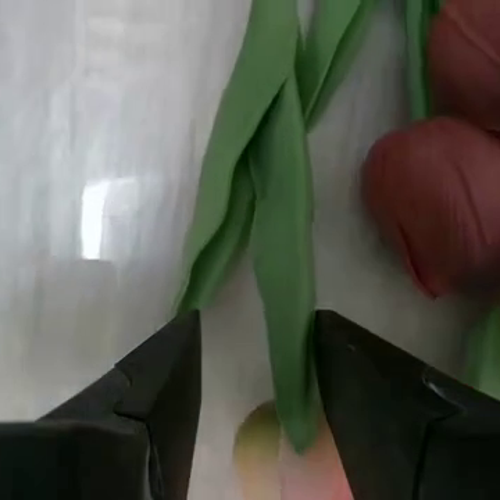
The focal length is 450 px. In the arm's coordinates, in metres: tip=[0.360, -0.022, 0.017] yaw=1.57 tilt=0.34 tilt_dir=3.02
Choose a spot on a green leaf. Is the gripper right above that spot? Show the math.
Green leaf: at (281, 264)
Where the gripper would land: (250, 320)
Offset right in the picture ≈ 0.007 m
Offset up in the picture ≈ 0.017 m
Picture right, in the arm's axes = (cos(yaw), sin(yaw)) = (cos(1.57), sin(1.57)) = (0.001, 1.000)
Picture up, in the arm's axes = (-sin(yaw), cos(yaw)) = (-1.000, 0.001)
Move = offset right × picture right + offset up × picture up = 0.007 × (0.001, 1.000) + 0.017 × (-1.000, 0.001) = (-0.017, 0.007) m
Goal = tip + move = (0.360, -0.022) + (-0.017, 0.007) = (0.343, -0.015) m
Distance to move = √((-0.017)² + 0.007²) = 0.018 m
Lined up (within 0.02 m)? 0.018 < 0.02, so yes
